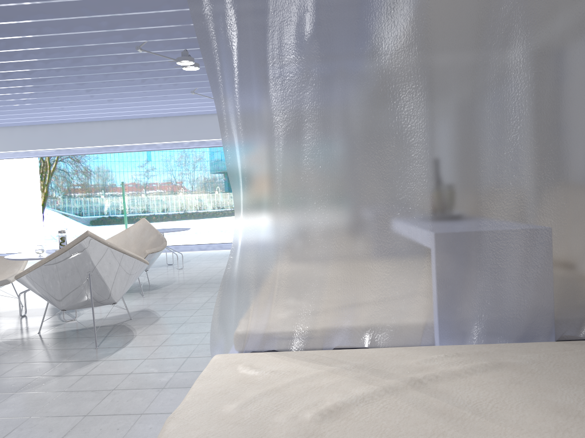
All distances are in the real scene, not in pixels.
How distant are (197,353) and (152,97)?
5.52 metres

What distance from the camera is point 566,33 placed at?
171cm

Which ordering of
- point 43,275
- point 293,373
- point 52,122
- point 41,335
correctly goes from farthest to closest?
point 52,122
point 41,335
point 43,275
point 293,373

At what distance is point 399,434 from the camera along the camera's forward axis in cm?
105

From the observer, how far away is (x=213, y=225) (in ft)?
35.8

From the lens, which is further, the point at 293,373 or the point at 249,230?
the point at 249,230

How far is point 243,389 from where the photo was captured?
4.41ft

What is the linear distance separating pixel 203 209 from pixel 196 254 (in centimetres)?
240

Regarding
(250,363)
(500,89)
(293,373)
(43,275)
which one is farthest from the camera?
(43,275)

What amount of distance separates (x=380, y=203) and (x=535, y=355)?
0.68 meters

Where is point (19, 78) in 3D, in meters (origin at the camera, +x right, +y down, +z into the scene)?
(-3.20, -1.65, 5.95)

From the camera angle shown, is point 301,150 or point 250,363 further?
point 301,150

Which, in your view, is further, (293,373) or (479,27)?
(479,27)

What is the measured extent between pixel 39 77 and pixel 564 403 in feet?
20.8

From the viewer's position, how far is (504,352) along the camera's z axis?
1529mm

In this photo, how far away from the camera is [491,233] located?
5.91 ft

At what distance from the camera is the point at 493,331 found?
1.77 m

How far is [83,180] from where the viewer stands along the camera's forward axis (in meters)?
11.0

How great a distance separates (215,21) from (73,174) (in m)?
10.3

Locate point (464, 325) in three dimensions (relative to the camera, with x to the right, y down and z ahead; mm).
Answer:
(613, 379, 1802)

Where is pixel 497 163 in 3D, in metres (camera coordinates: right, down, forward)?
(0.72, -0.19, 1.77)

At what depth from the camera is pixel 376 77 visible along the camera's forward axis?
1.76m

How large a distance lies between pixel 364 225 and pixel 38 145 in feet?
29.5
